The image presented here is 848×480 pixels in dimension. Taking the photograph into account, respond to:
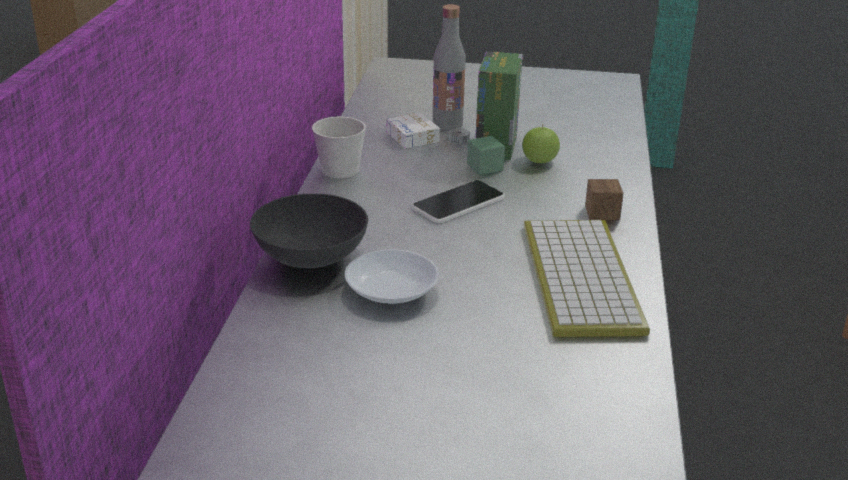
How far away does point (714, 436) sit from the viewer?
2.21 m

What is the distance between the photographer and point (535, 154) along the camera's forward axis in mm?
1771

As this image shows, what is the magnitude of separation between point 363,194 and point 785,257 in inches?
65.32

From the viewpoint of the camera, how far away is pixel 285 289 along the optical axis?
1428 mm

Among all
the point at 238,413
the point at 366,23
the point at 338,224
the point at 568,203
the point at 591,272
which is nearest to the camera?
the point at 238,413

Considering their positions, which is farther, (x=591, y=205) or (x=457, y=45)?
(x=457, y=45)

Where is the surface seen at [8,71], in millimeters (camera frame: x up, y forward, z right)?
(683, 4071, -1685)

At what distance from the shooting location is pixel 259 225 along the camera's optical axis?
1507 millimetres

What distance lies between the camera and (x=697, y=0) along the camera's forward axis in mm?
3094

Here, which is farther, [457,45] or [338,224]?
[457,45]

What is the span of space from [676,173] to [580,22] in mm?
1621

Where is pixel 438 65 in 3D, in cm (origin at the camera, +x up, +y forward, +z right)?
(32.5, 187.0, 2.7)

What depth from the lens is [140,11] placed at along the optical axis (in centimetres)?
117.0

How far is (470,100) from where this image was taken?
205.7 cm

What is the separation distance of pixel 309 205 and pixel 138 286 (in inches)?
15.23

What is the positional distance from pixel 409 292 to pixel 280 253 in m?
0.19

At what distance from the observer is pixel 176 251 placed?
1.35 meters

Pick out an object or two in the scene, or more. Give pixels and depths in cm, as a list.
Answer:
- keyboard (583, 280): 143.0 cm
- block (485, 155): 174.2 cm
